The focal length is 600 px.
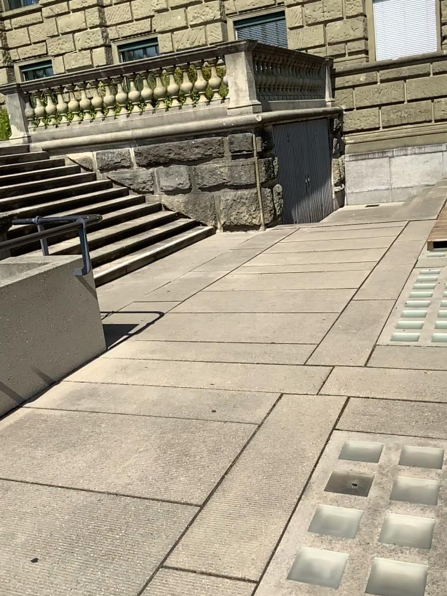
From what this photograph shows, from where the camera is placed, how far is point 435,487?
2.43 m

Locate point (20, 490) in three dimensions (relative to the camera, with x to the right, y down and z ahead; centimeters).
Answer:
(-96, 91, 286)

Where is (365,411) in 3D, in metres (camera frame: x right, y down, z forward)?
(0.75, 0.60, 3.18)

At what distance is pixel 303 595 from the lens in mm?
1970

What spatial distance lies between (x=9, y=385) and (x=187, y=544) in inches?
76.9

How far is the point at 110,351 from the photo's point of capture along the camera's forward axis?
460 cm

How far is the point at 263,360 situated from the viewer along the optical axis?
408cm

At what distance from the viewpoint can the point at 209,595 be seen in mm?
2031

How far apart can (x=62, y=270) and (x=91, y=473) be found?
6.19 feet

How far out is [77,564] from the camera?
2.29 m

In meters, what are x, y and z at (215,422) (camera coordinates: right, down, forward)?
(-0.04, 0.68, 3.29)

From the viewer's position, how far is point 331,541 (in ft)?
7.22

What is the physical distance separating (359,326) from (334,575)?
2.61 m

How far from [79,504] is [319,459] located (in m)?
1.10

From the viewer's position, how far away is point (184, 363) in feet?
13.8

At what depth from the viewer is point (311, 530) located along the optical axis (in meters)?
2.29

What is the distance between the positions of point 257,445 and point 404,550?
99cm
